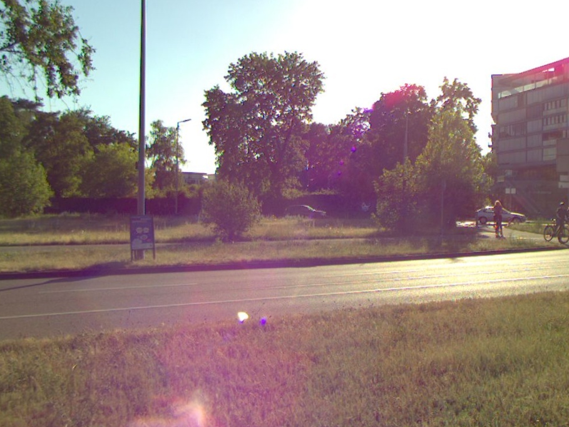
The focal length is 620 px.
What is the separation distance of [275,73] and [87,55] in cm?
5568

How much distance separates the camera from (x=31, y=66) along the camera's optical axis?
1726cm

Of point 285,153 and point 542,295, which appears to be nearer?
point 542,295

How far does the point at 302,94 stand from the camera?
77.3 meters

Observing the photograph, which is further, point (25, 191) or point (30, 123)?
point (30, 123)

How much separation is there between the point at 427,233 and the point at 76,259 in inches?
582

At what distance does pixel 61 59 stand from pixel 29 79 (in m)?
1.88

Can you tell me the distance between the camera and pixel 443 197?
3378 cm

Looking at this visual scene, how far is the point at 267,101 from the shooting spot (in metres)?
72.1

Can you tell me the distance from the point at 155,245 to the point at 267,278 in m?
8.21

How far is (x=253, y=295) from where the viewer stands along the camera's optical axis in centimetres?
994

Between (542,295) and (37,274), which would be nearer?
(542,295)

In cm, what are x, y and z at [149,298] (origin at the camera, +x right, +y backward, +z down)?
(-207, -967, 125)

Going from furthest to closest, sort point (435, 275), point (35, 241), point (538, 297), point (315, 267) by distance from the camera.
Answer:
point (35, 241) → point (315, 267) → point (435, 275) → point (538, 297)

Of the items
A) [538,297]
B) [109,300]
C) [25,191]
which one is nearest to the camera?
[538,297]

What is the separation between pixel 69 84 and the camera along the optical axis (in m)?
15.7

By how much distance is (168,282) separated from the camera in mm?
12027

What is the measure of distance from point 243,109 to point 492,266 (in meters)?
64.8

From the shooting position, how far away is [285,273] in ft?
44.9

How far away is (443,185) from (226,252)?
22276 millimetres

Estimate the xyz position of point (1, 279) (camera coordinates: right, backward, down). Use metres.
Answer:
(-5.68, -12.86, 1.26)

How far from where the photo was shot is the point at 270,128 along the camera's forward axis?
2938 inches

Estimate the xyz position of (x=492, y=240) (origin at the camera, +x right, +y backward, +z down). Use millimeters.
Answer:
(7648, -22152, 951)
